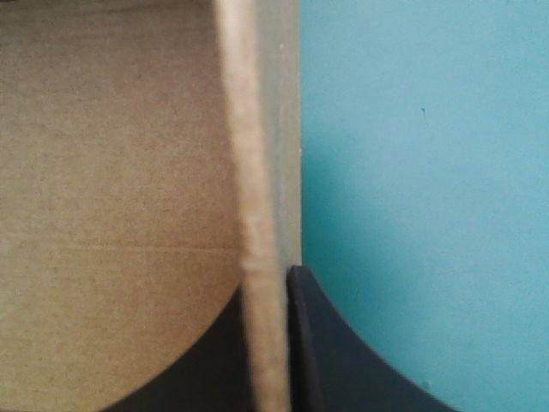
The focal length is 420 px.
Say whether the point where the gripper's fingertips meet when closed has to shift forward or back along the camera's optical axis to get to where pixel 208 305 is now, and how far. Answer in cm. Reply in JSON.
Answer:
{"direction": "forward", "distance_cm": 5.3}

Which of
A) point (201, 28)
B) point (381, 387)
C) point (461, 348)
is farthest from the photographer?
point (461, 348)

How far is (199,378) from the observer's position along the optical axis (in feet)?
0.22

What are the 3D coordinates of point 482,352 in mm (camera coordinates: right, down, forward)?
(125, 99, 256)

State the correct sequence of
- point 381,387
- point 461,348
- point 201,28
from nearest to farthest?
point 381,387
point 201,28
point 461,348

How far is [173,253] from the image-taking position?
0.17 meters

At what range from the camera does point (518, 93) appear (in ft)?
0.88

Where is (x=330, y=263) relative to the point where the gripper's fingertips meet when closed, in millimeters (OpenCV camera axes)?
(36, 19, 157)

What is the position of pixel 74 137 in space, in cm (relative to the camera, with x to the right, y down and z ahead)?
(-8.1, -2.0, 17.3)

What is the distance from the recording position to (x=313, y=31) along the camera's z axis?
0.30 metres

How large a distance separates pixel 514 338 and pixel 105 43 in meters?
0.27

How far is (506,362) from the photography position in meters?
0.25

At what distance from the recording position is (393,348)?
0.873ft

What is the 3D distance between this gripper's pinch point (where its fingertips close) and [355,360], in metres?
0.05

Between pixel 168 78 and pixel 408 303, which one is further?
pixel 408 303

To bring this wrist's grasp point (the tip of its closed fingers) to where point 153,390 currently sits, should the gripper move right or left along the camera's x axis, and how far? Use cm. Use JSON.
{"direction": "left", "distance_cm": 1.9}

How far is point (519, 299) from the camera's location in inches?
10.05

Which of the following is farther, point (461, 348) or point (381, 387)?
point (461, 348)

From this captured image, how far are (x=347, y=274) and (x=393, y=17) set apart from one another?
0.17 m

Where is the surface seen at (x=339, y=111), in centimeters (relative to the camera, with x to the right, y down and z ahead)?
(4.5, -5.1, 28.8)

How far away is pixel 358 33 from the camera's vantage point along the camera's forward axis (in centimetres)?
29.1

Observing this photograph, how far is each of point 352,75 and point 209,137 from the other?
15.5cm

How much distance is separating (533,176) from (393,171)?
0.08 metres

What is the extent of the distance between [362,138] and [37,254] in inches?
7.83

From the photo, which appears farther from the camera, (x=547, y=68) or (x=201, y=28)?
(x=547, y=68)

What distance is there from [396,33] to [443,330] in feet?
0.64

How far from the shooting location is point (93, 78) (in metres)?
0.17
